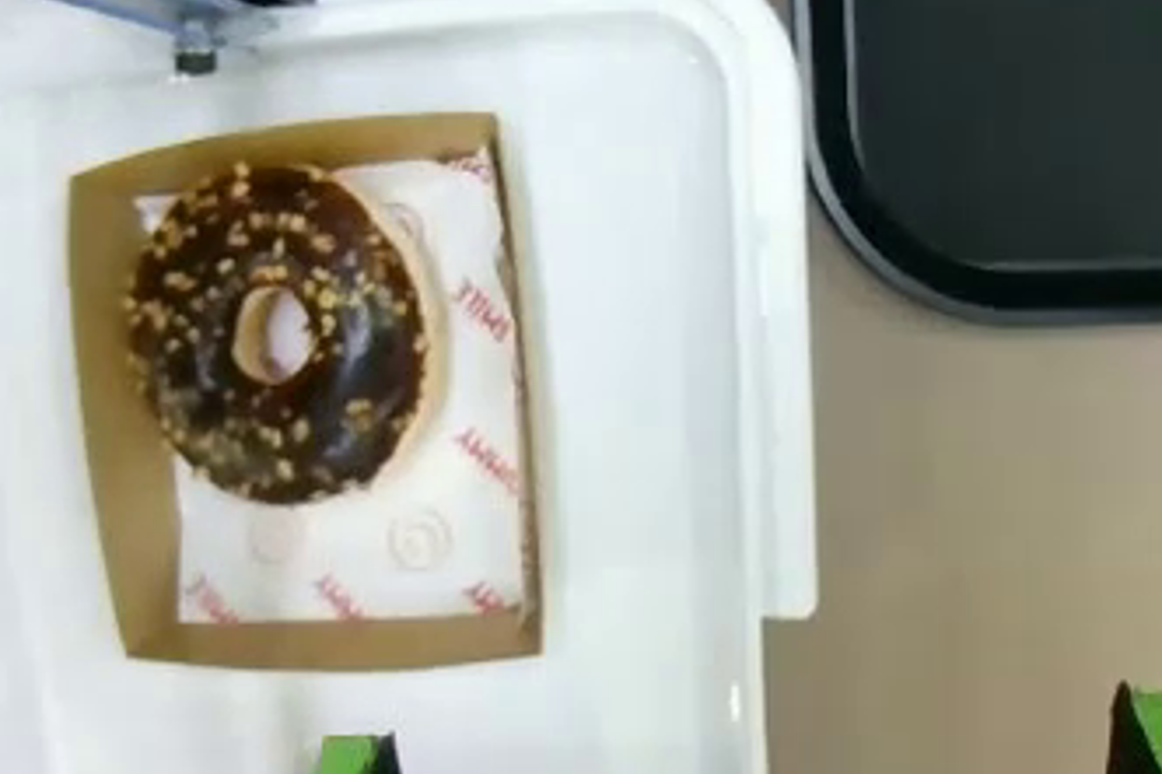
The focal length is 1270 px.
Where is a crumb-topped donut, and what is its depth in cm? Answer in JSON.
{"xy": [257, 257], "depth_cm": 32.5}
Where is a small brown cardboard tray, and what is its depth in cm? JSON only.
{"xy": [134, 464], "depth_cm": 35.4}
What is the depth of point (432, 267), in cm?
35.4
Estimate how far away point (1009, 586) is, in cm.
34.8
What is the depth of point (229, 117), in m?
0.357
